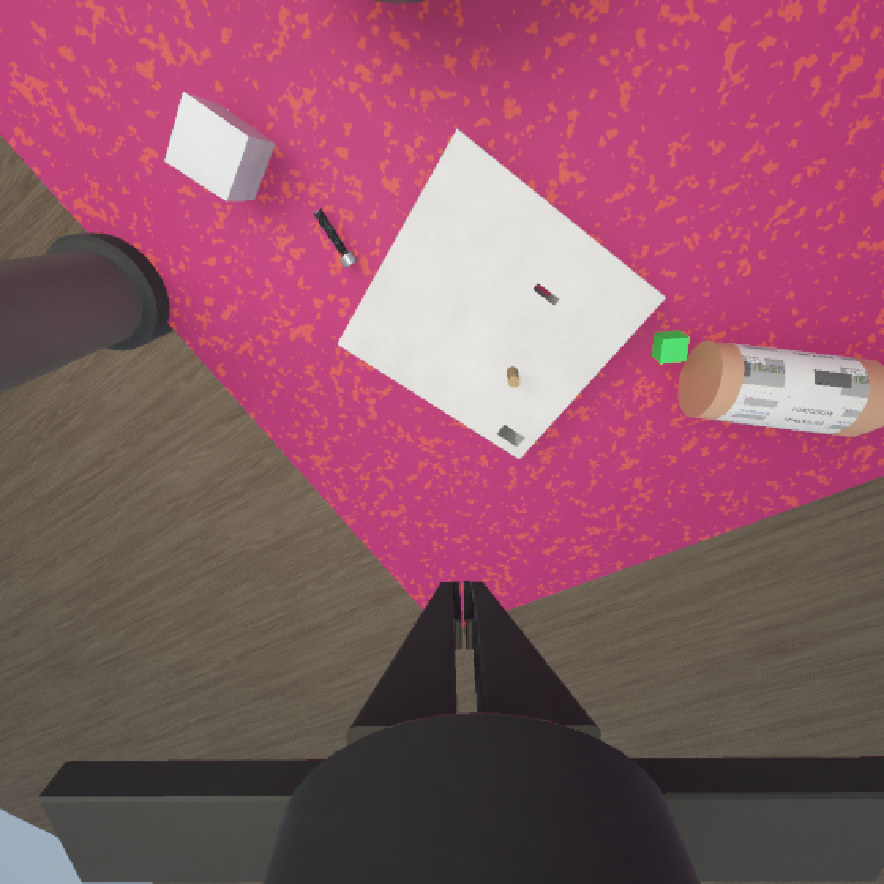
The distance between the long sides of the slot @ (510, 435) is 1 cm.
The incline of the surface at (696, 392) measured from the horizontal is 90 degrees.
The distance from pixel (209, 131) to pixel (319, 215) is 8 cm.
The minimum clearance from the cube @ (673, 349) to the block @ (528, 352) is 3 cm.
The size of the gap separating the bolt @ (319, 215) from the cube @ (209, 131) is 4 cm.
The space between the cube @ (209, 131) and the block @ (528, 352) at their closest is 10 cm.
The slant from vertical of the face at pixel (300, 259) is 90 degrees.
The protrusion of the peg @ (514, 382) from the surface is 2 cm.
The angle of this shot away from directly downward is 29 degrees.
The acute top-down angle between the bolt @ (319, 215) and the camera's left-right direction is 59 degrees.
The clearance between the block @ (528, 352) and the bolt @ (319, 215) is 2 cm.
